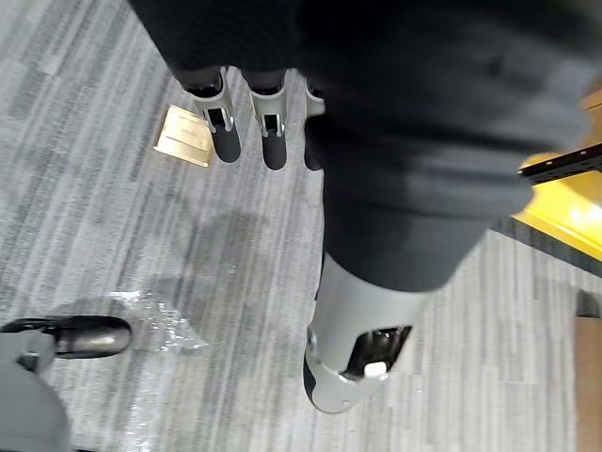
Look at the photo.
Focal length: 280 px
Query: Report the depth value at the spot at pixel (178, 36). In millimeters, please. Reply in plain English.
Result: From where the picture was taken, the spot at pixel (178, 36) is about 78 millimeters away.
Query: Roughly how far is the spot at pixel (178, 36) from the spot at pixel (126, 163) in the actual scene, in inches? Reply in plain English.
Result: distance from the spot at pixel (178, 36) to the spot at pixel (126, 163) is roughly 23.8 inches
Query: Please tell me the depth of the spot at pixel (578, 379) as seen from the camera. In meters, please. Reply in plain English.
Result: The spot at pixel (578, 379) has a depth from the camera of 1.113 meters.
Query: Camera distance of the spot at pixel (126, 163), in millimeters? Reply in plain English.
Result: The spot at pixel (126, 163) sits 574 millimeters from the camera.
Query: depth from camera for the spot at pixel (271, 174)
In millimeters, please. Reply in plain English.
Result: The spot at pixel (271, 174) lies at roughly 683 millimeters from the camera.
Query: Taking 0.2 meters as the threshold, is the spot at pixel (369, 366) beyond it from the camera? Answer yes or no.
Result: No.
